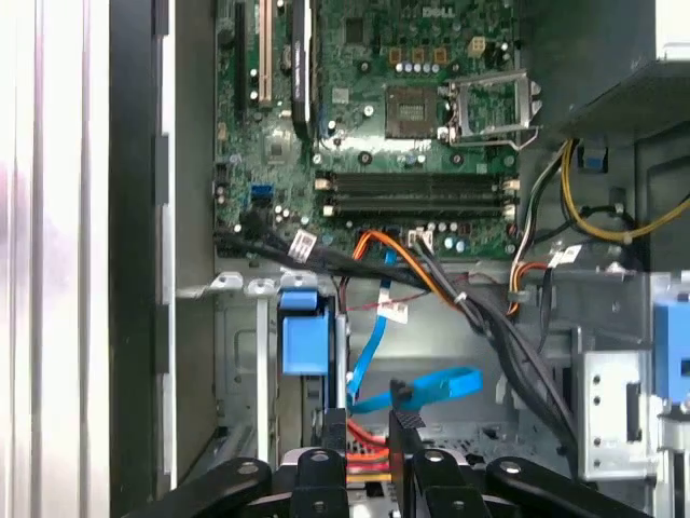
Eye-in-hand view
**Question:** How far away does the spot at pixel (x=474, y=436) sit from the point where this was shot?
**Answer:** 357 millimeters

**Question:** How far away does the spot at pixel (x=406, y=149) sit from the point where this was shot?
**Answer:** 350 millimeters

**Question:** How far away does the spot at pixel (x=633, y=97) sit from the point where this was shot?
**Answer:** 254 millimeters

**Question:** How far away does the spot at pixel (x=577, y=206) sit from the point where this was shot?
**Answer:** 361 millimeters

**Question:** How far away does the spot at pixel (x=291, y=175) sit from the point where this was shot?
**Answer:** 348 millimeters

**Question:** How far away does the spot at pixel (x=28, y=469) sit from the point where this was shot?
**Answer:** 358 millimeters

